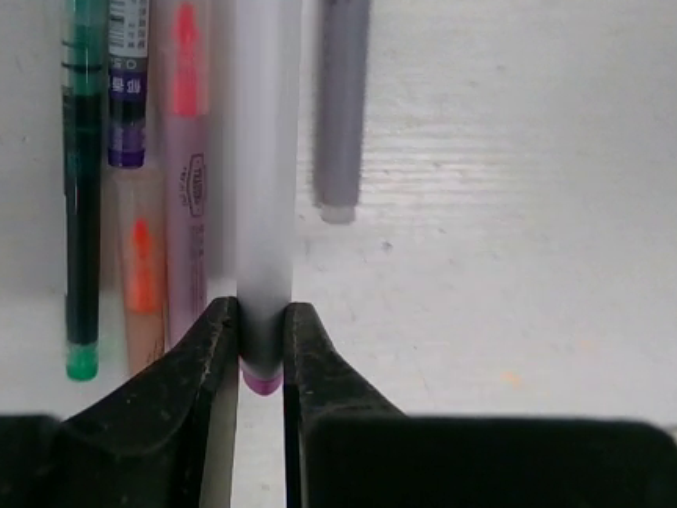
From this vantage point, how far off is the pink highlighter seen at x=185, y=146, in centimeters?

About 16.0 cm.

What's the depth of the spot at x=450, y=54 in this frame, in centimeters?

About 16.5 cm.

Quick one: depth of the spot at x=119, y=63, in centimeters?

About 14.4 cm.

Depth to the purple pen seen at x=343, y=52, please. (in centimeters)

About 15.6 cm.

Give the depth of the spot at x=303, y=97 relative to the camera. (in centimeters)

About 16.2 cm.

